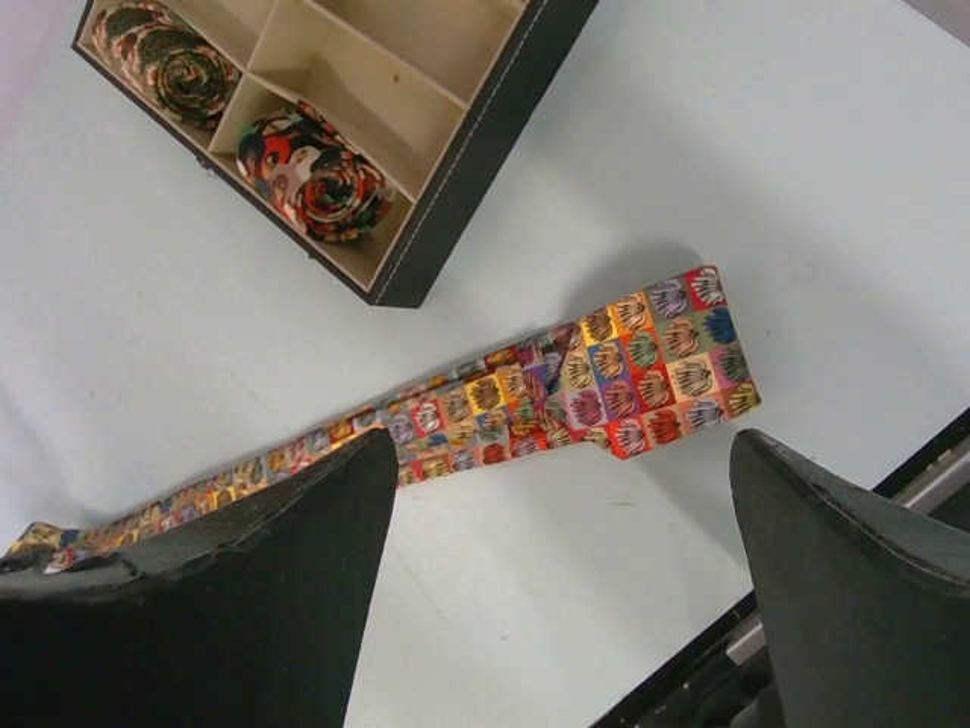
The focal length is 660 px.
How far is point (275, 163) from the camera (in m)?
0.370
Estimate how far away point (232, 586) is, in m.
0.079
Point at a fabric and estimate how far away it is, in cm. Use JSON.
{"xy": [323, 185], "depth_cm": 37.5}
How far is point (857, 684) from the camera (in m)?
0.086
